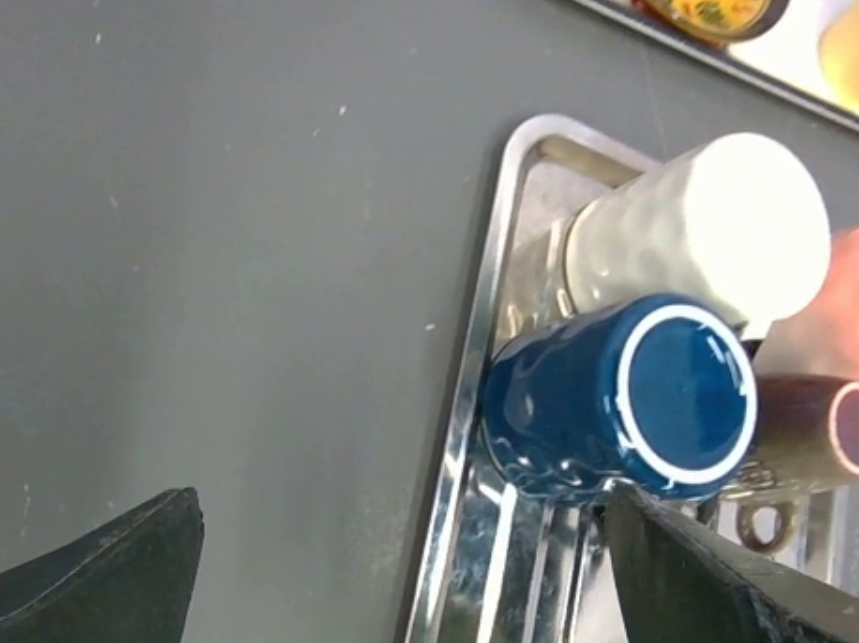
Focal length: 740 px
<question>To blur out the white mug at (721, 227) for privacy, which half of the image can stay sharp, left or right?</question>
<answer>left</answer>
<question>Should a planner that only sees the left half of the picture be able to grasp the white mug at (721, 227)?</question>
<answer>no</answer>
